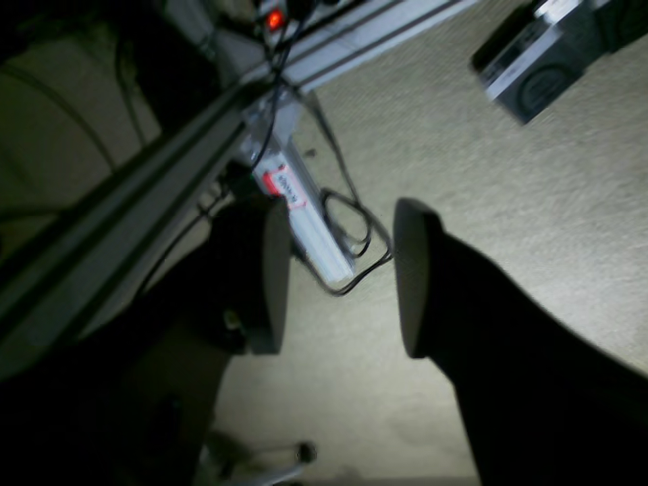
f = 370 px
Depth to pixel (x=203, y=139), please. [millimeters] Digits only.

407

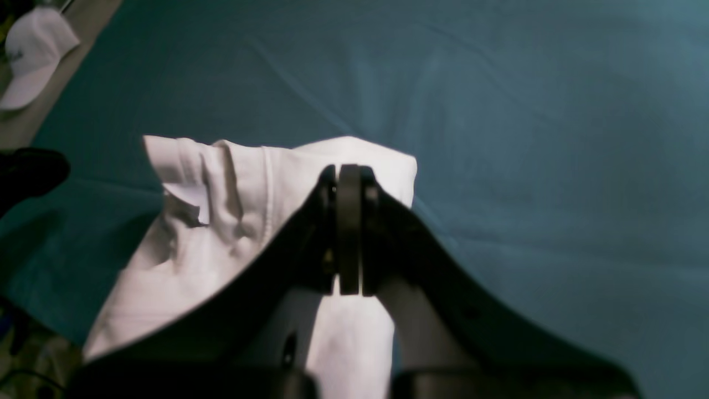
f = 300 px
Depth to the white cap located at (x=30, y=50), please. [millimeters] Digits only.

575

